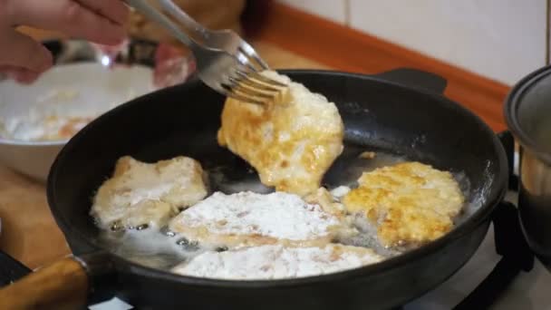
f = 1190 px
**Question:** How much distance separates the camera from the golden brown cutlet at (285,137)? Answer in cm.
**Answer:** 83.6 cm

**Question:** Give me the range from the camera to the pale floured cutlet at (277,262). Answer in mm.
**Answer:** 706 mm

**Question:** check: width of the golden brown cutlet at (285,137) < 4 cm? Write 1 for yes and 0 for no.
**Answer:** 0

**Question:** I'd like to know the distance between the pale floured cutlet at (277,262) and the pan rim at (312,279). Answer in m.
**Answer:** 0.063 m

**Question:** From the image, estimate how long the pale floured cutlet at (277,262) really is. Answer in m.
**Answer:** 0.125 m

